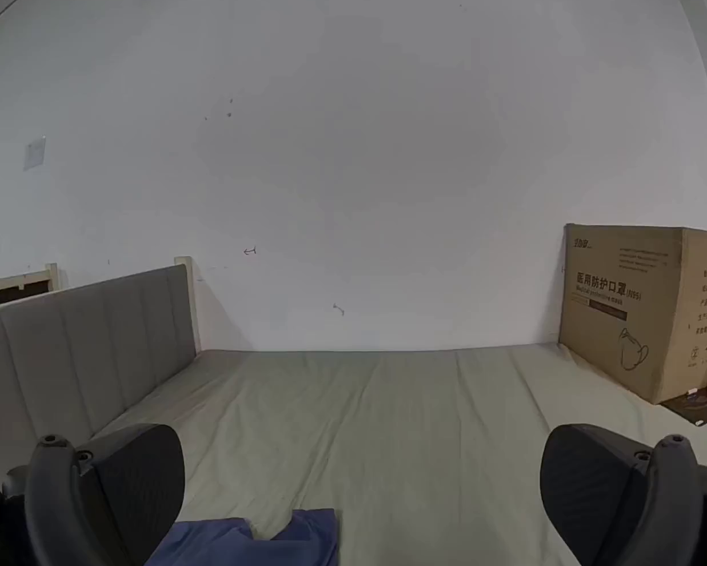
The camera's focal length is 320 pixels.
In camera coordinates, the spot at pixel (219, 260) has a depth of 1.190 meters.
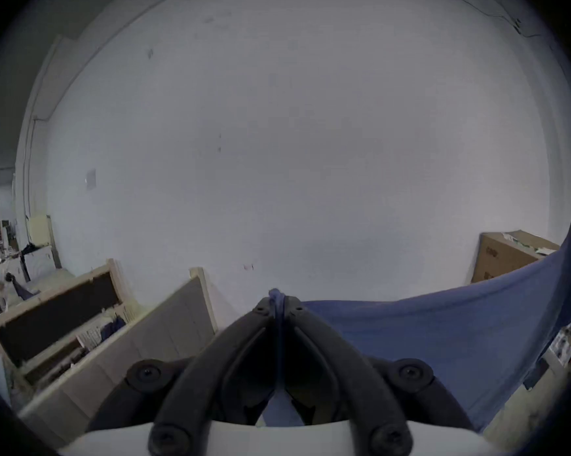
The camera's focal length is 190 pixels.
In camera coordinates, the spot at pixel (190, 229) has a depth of 0.850 meters.
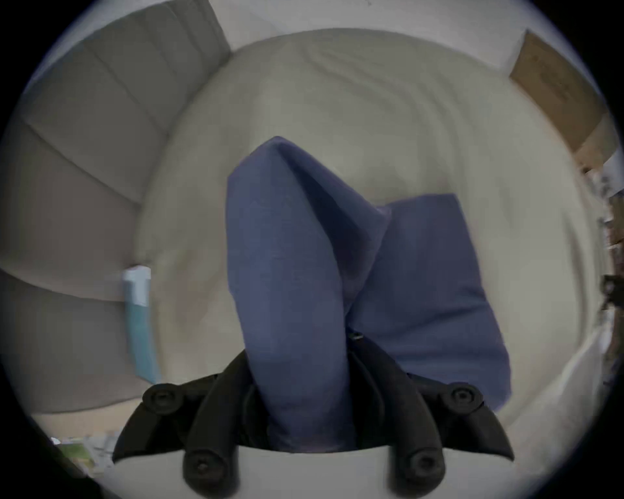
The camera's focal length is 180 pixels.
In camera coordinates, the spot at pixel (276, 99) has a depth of 0.229 meters.
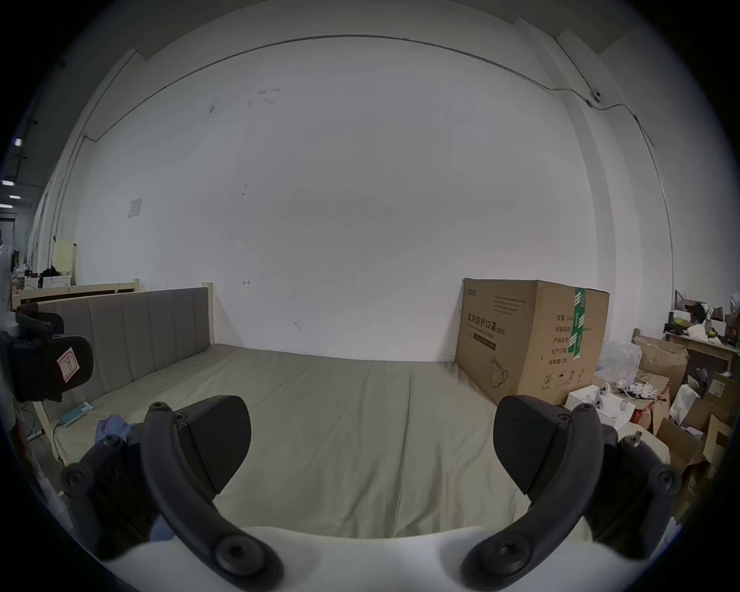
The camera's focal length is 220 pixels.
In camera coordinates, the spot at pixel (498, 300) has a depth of 0.823 meters.
